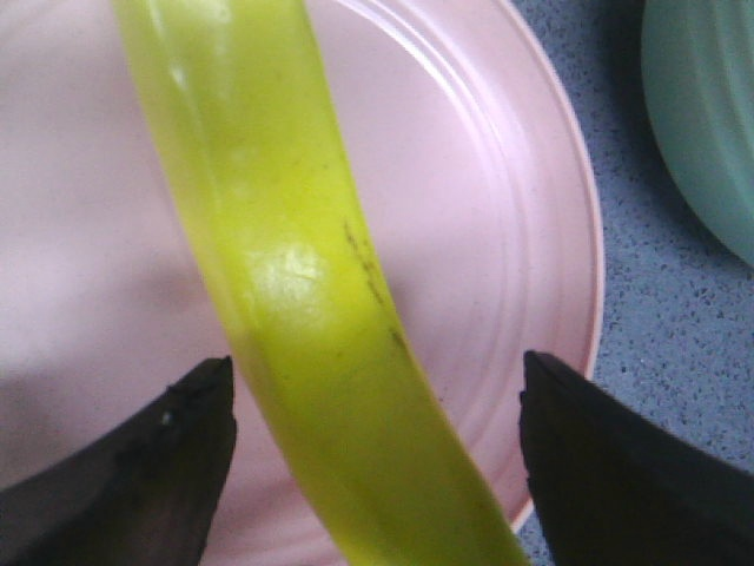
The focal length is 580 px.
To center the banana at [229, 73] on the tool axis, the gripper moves 29 millimeters left and 66 millimeters up.
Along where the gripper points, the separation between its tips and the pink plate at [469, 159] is 85 millimeters.
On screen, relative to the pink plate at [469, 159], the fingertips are lower.
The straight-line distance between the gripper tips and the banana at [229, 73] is 75 millimeters.
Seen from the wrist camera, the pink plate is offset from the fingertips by 30 millimeters right.
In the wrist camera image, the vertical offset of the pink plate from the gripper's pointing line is 37 millimeters up.
